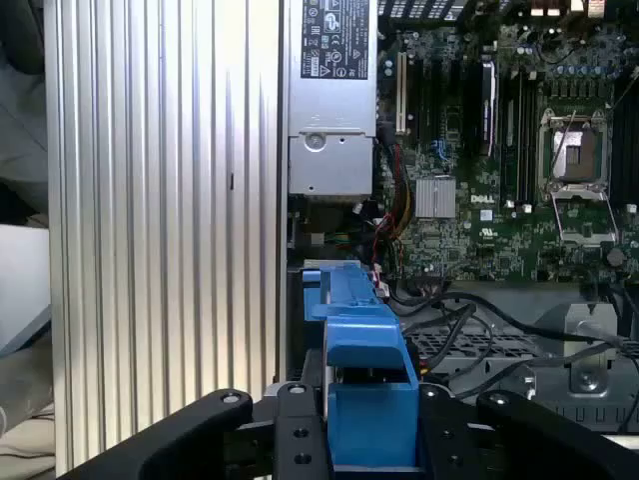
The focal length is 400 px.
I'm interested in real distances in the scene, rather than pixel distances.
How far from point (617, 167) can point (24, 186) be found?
0.860 meters

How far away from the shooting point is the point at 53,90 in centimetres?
46.2

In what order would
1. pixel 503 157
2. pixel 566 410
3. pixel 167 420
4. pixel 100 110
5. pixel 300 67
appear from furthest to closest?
pixel 100 110
pixel 503 157
pixel 566 410
pixel 300 67
pixel 167 420

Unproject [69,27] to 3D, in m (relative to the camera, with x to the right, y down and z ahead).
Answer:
(-0.293, -0.256, 0.459)

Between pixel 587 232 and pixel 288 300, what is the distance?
1.152ft

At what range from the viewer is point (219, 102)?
0.461 meters

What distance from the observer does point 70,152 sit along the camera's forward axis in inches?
18.22

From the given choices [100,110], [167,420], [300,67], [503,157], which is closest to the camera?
[167,420]

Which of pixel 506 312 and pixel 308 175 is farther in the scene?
pixel 506 312

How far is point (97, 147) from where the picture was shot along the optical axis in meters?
0.462

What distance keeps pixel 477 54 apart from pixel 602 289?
29.9 cm

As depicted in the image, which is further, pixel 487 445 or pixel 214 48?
pixel 214 48

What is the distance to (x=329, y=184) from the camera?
29.8 centimetres

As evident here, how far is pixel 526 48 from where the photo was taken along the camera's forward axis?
1.392 ft

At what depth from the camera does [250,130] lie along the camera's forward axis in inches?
18.27

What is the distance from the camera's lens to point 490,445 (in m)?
0.102

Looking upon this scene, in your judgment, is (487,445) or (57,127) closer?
(487,445)

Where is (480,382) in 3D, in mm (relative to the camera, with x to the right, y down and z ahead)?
(151, 128, 366)

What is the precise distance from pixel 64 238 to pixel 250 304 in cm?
23.6

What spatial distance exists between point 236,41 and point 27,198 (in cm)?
48.1

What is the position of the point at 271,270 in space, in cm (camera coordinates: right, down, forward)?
(-5.7, 3.0, 47.5)

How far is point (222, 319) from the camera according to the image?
0.476 m

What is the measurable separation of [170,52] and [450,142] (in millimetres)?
339
